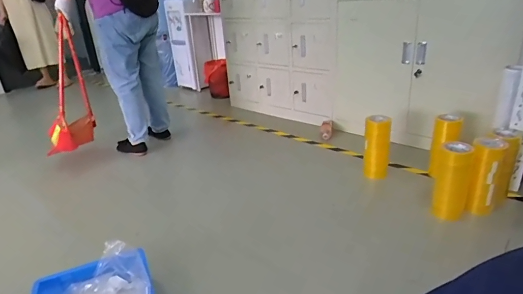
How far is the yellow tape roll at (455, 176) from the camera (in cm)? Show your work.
Edges: (458, 141), (445, 220)
True span ≈ 28.1 cm
Span in the image = sqrt((458 - 445)^2 + (220 - 141)^2) = 80 px
Focal length ≈ 360 px
Distance = focal length * true span / span in the image = 360 * 28.1 / 80 = 126.5 cm
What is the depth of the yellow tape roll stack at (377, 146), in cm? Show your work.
Edges: (378, 114), (375, 179)
True span ≈ 28.0 cm
Span in the image = sqrt((378 - 375)^2 + (179 - 114)^2) = 65 px
Distance = focal length * true span / span in the image = 360 * 28.0 / 65 = 155.1 cm
